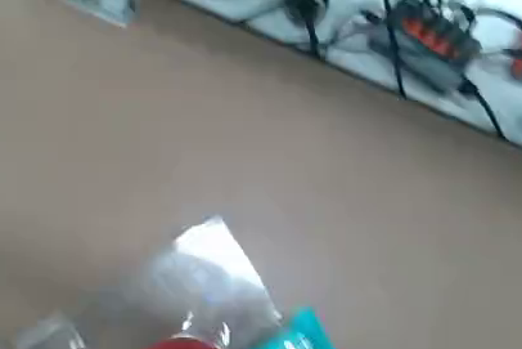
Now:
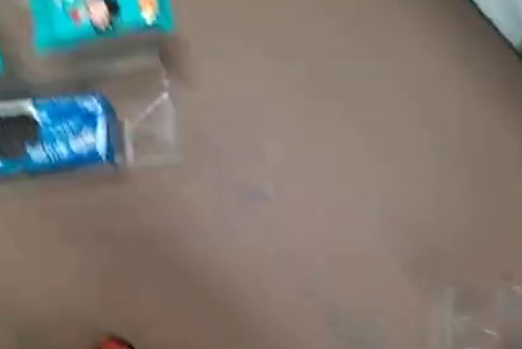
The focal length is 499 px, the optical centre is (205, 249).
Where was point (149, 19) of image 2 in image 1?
out of view
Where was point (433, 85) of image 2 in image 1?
out of view
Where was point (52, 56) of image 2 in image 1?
out of view
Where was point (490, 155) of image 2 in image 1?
out of view
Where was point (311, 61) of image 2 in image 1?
[446, 296]
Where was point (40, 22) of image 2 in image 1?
out of view
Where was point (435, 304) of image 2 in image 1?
out of view
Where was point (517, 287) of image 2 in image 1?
out of view
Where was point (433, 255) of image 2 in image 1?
out of view
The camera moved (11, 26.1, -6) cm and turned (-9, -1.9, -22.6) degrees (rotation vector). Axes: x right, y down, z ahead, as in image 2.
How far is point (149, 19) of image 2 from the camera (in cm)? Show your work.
In image 1: out of view, so can't triangulate
Depth ≈ 41.4 cm
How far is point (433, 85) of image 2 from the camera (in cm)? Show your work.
In image 1: out of view, so can't triangulate
Depth ≈ 52.7 cm
